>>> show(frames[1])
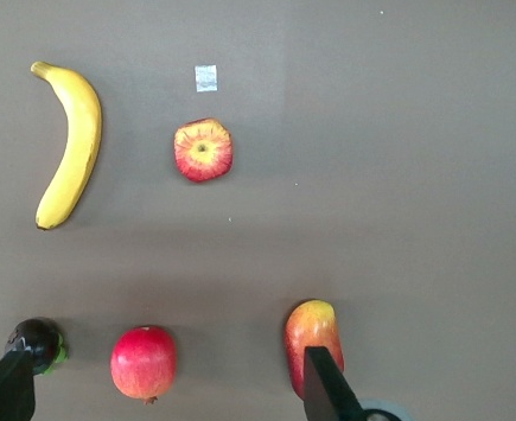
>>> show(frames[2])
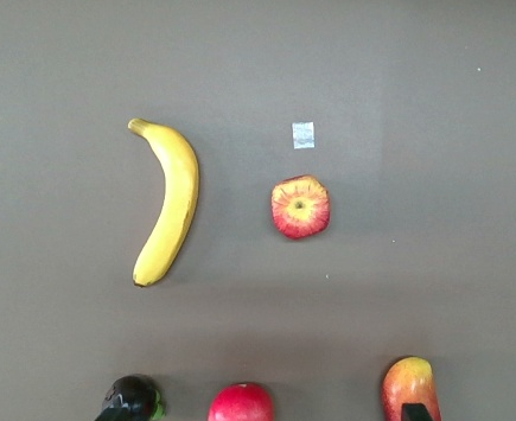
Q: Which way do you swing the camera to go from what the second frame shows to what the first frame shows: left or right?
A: Right.
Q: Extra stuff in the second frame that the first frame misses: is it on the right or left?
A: Left.
